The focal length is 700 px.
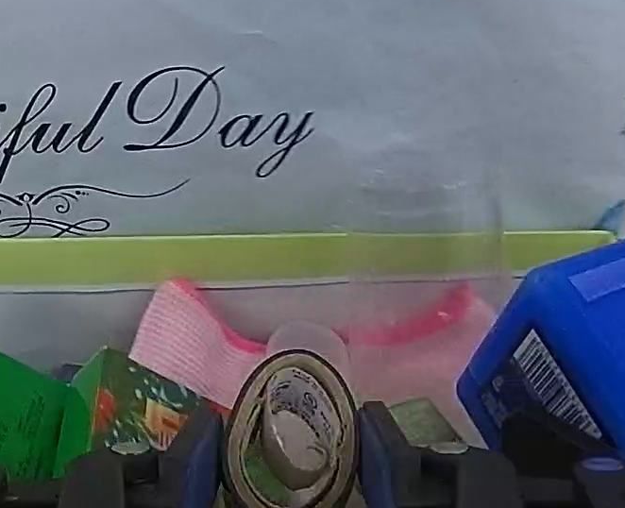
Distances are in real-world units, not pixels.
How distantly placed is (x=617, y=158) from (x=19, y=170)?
0.209 meters

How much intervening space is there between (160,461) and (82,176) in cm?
11.7

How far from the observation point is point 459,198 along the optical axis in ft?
0.785

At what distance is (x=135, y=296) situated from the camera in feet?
0.741

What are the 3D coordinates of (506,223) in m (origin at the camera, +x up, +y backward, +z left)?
(0.011, -0.251, -0.071)

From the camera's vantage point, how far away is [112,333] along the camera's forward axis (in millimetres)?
232

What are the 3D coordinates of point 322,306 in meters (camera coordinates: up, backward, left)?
(-0.018, -0.245, -0.003)

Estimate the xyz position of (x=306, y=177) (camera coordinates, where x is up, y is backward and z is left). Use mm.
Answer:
(24, -220, 2)

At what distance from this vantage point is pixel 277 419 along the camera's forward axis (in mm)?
143

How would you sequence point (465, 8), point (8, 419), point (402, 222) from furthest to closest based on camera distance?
point (402, 222), point (465, 8), point (8, 419)

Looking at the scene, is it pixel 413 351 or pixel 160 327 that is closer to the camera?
pixel 160 327

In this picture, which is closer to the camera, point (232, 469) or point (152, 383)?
point (232, 469)

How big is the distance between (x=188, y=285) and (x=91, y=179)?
4.6 centimetres

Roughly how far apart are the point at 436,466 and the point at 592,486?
0.088ft

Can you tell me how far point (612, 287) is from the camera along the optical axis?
16.6cm

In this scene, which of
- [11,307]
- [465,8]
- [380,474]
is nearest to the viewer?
[380,474]

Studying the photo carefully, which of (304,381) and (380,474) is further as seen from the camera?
(304,381)

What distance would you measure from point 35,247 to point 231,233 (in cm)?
6.3

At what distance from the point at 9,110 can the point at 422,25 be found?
0.121 metres

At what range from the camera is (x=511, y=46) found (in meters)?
0.207

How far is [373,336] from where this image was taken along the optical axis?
0.247m

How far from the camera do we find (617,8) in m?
0.208

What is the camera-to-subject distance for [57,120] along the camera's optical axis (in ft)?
0.613
